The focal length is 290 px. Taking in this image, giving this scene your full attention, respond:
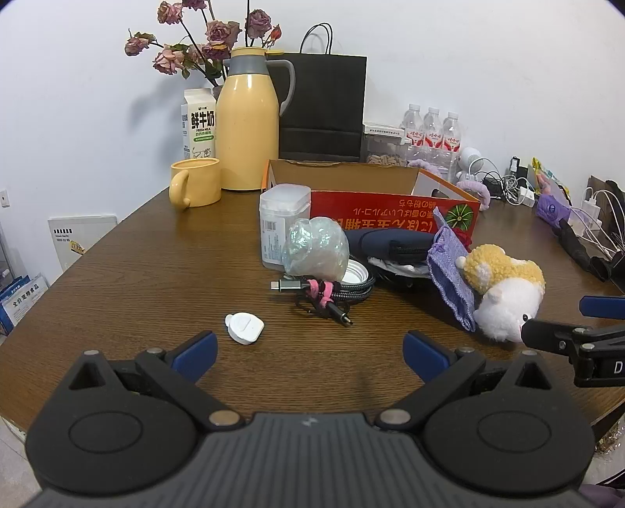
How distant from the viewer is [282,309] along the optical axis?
26.6 centimetres

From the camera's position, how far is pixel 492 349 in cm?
22.2

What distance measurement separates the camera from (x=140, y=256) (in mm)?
338

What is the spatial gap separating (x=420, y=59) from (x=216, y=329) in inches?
33.81

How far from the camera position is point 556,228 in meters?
0.495

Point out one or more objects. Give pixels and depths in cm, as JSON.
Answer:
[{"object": "wooden table", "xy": [136, 273], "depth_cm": 30.2}]

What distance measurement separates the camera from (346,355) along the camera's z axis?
22.0 centimetres

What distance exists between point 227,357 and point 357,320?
0.390ft

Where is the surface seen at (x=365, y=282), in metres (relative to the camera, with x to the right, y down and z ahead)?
(0.054, 0.021, 0.283)

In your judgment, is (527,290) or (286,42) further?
(286,42)

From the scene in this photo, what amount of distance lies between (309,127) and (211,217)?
1.199ft

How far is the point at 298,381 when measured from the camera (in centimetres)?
19.6

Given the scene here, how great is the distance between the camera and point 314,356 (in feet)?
0.714

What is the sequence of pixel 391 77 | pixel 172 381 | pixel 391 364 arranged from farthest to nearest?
pixel 391 77 → pixel 391 364 → pixel 172 381

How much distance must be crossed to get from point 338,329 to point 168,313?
157 mm

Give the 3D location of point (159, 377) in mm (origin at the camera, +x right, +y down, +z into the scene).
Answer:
(-45, 35, 74)

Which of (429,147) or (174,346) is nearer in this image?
(174,346)

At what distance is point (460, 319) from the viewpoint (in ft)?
0.787
